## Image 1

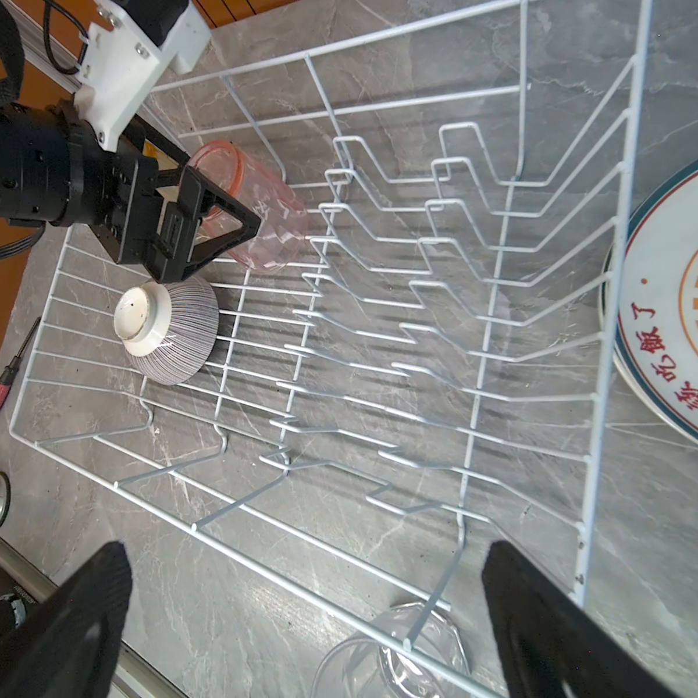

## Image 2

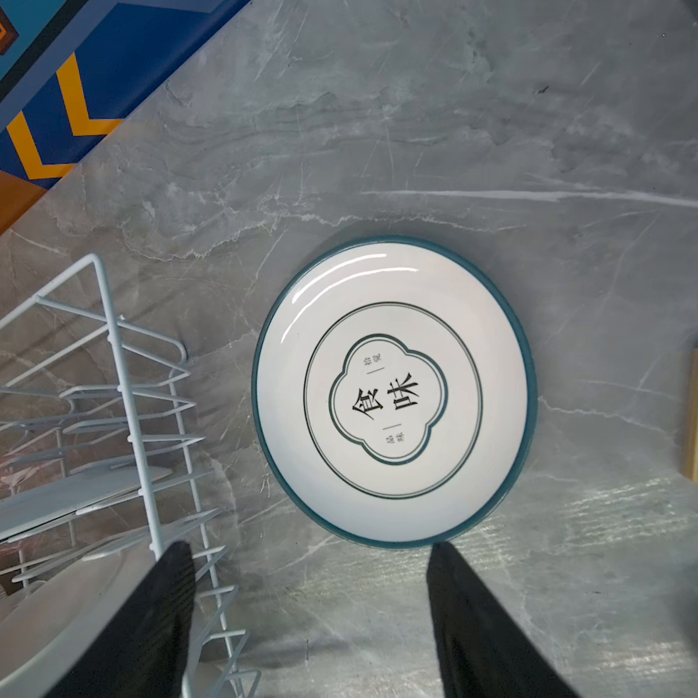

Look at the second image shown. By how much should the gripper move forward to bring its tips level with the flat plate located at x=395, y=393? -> 14cm or so.
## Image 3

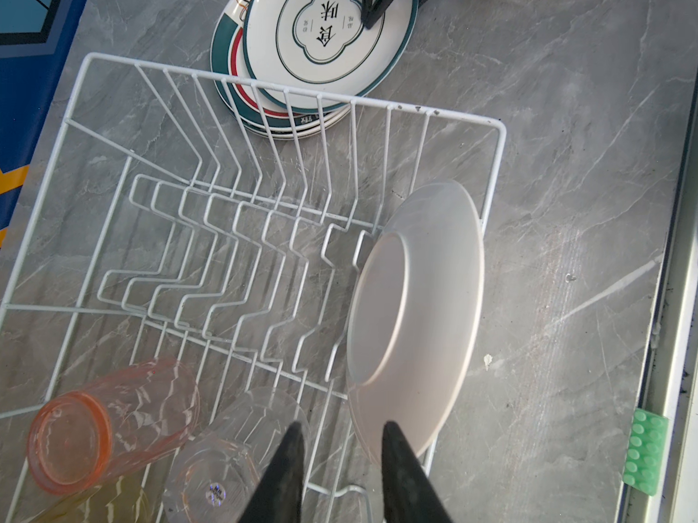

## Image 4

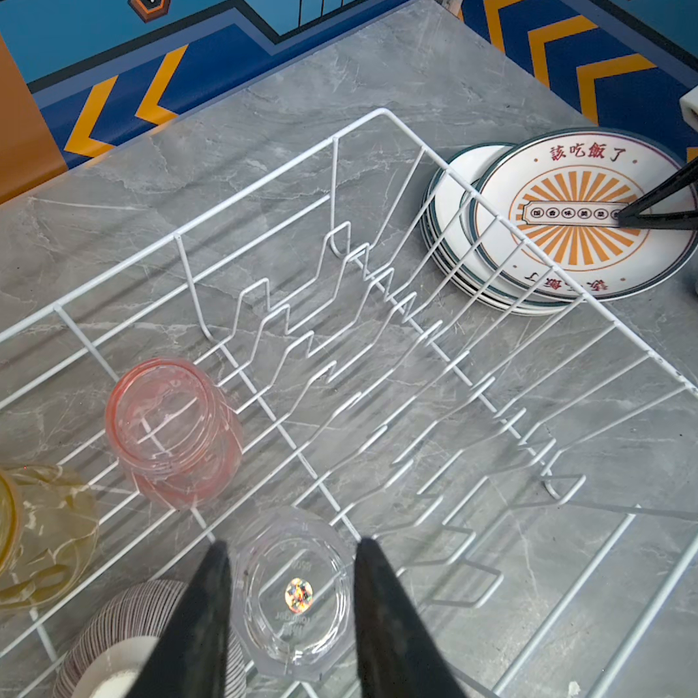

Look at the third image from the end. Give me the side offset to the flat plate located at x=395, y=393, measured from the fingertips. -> Looks like 5cm right.
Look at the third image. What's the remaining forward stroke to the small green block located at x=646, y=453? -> Estimated 10cm.
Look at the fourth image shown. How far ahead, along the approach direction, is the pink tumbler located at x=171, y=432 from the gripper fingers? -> Estimated 13cm.
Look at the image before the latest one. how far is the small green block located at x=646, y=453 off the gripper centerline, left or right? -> Best guess: 25cm right.
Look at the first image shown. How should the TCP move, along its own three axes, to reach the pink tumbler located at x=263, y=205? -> It's 4cm left, 3cm up and 27cm forward.
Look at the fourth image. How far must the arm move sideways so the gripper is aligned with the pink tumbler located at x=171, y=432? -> That's 7cm left.
